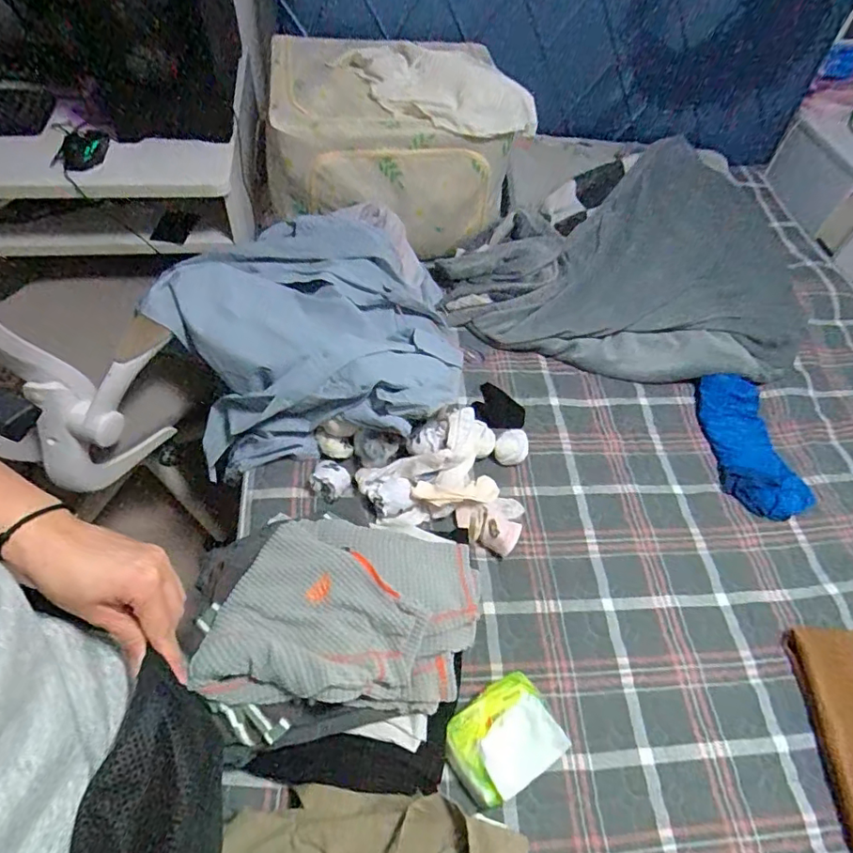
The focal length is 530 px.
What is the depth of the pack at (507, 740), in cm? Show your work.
Edge pixels: (455, 774), (546, 706)
True span ≈ 14.7 cm
Apparent span = sqrt((546 - 455)^2 + (774 - 706)^2) = 114 px
Distance from the camera = focal length * true span / apparent span = 530 * 14.7 / 114 = 68.3 cm
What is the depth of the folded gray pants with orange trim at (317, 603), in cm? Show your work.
Edge pixels: (215, 612), (479, 619)
True span ≈ 33.6 cm
Apparent span = sqrt((479 - 215)^2 + (619 - 612)^2) = 264 px
Distance from the camera = focal length * true span / apparent span = 530 * 33.6 / 264 = 67.5 cm
